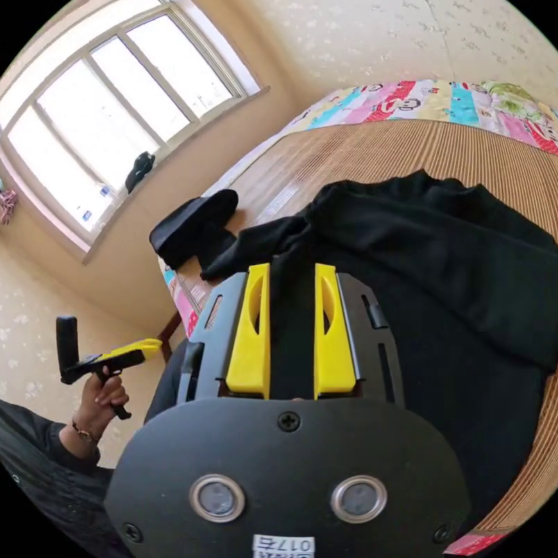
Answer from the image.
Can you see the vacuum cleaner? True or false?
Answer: false
